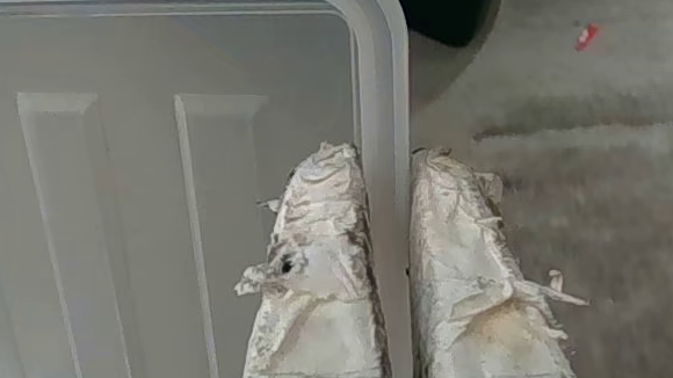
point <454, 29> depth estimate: 113 centimetres.
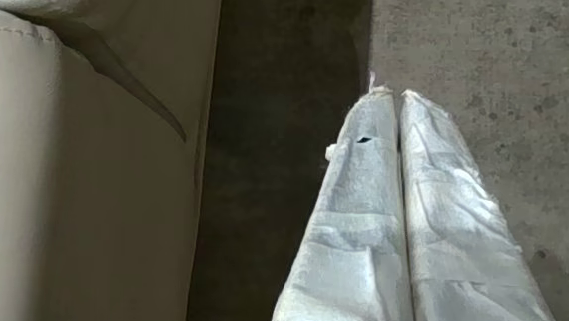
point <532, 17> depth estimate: 68 centimetres.
